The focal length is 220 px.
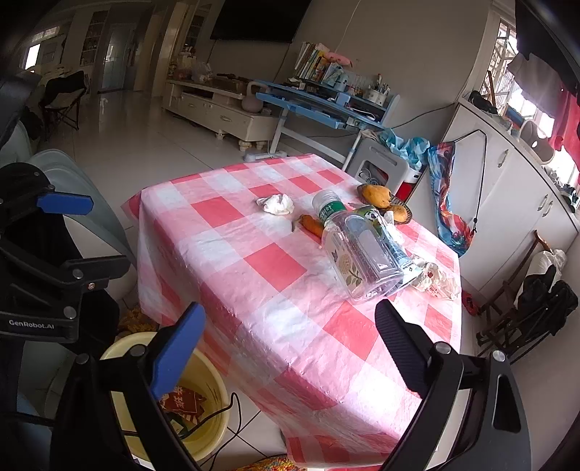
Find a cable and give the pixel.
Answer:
[228, 408]

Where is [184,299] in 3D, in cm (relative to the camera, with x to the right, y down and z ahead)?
(-14.0, 7.4, 26.6)

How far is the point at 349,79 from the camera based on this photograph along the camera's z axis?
1.20 meters

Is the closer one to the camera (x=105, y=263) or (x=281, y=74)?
(x=105, y=263)

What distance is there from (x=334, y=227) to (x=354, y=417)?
20.4 centimetres

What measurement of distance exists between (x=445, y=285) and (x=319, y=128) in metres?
1.51

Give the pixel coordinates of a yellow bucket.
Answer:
(214, 431)

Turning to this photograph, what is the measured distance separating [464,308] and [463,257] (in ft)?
1.04

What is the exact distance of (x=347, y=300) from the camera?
0.24 meters

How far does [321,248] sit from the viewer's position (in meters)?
0.30

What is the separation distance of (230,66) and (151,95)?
205.6cm

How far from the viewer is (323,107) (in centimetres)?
103.8

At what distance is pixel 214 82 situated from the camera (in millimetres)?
1570

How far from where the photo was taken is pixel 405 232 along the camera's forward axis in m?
0.43

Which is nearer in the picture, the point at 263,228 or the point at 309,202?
the point at 263,228

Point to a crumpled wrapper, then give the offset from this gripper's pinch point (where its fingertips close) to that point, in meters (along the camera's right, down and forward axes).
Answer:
[435, 279], offset (0.228, 0.020, 0.166)

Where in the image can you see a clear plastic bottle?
[359, 250]

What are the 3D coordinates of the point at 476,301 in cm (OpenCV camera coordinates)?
(123.8, 38.7, 106.1)

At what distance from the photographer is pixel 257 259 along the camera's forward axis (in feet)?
0.81

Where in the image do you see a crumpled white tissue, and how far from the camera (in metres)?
(277, 205), 0.319 metres

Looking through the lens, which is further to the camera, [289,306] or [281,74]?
[281,74]

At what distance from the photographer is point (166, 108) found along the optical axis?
1917mm
